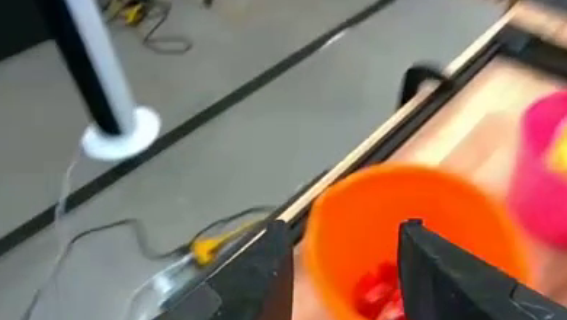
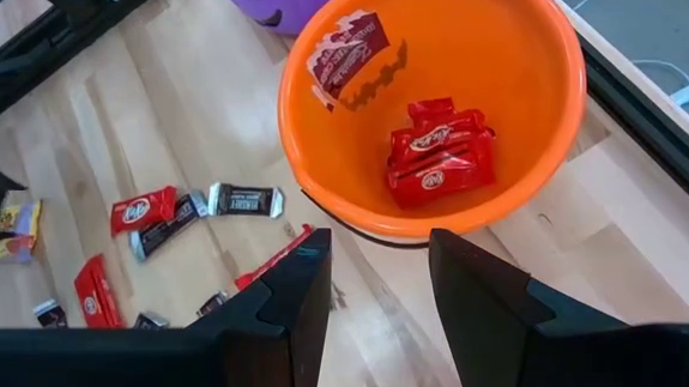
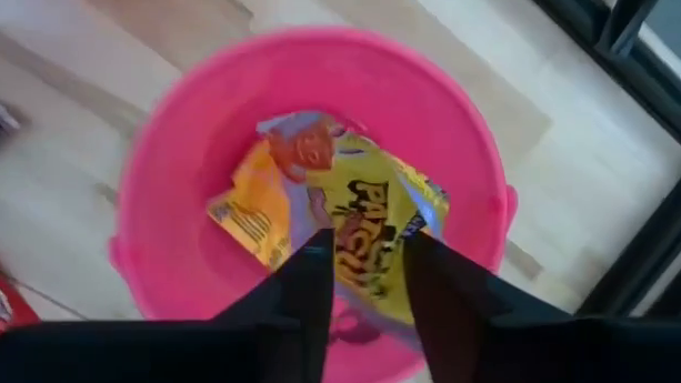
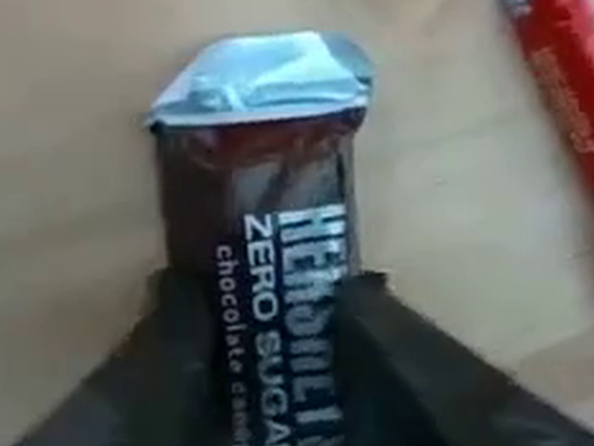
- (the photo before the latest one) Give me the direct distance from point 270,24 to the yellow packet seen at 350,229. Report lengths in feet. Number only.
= 0.6
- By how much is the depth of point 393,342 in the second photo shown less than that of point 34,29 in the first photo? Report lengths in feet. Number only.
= 6.9
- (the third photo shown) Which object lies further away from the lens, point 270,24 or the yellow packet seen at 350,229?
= point 270,24
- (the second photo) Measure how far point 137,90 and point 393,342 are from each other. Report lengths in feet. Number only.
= 1.3
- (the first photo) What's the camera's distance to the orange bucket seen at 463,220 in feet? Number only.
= 1.3
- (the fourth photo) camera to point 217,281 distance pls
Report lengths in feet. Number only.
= 0.3
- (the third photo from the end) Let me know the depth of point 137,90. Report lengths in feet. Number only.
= 1.5
